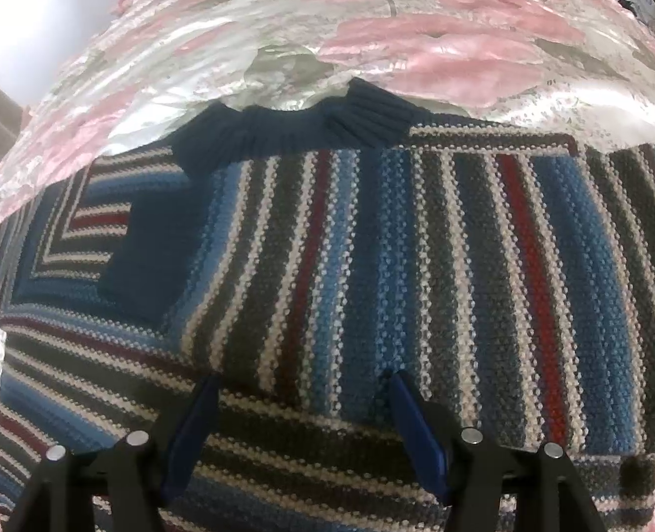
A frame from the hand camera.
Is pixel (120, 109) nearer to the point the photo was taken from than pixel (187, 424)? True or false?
false
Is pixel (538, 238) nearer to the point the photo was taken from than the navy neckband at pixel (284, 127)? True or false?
true
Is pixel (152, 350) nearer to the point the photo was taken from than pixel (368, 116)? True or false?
true
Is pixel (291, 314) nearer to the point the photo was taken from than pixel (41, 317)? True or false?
true
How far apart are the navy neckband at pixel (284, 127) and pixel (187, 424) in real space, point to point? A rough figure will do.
0.19 m
